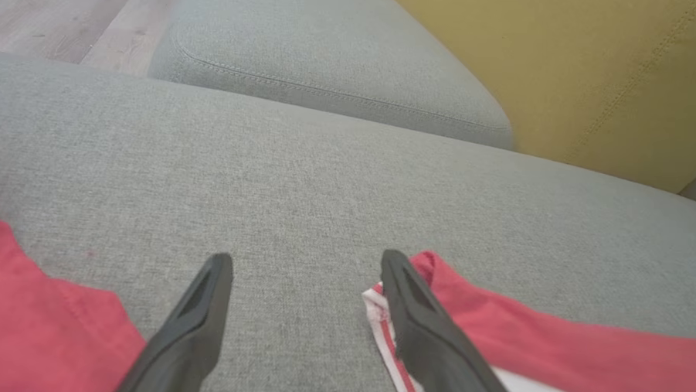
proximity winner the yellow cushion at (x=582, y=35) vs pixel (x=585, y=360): pixel (x=585, y=360)
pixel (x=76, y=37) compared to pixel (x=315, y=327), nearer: pixel (x=315, y=327)
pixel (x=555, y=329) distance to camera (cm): 21.0
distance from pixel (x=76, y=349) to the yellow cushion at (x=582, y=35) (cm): 73.7
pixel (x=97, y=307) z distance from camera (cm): 11.8
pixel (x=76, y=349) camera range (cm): 9.4
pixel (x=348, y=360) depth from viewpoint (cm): 15.4
